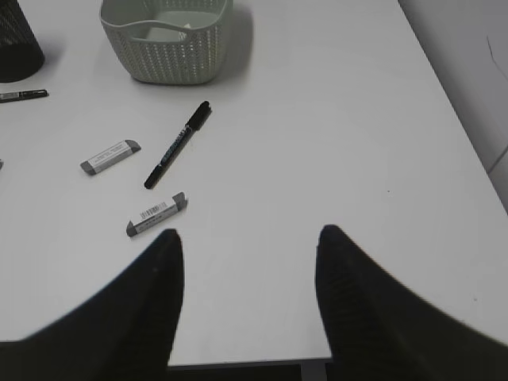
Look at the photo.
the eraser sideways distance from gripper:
left 0.088 metres
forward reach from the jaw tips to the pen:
0.319 metres
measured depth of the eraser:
0.376 metres
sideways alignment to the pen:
left 0.079 metres
